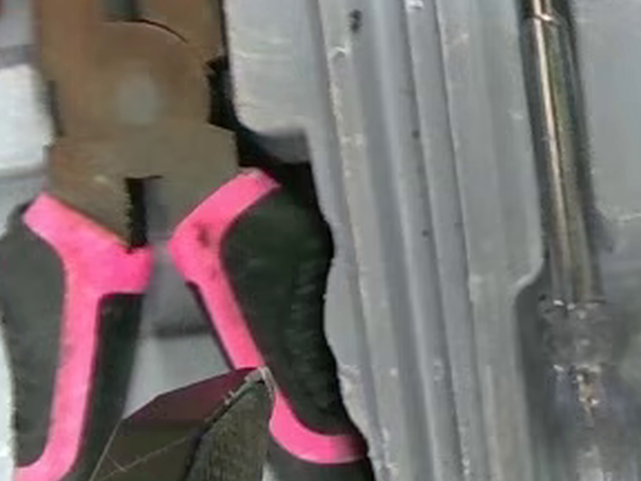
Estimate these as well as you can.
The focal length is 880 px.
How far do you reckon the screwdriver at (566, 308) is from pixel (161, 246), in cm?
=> 5.9 cm.
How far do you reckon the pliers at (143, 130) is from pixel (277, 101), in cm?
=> 1.9 cm.
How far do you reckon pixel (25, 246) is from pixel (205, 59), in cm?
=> 3.7 cm.
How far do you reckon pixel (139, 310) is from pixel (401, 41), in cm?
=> 5.4 cm.
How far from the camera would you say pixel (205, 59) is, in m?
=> 0.127 m.
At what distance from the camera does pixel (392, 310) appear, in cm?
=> 12.1 cm.
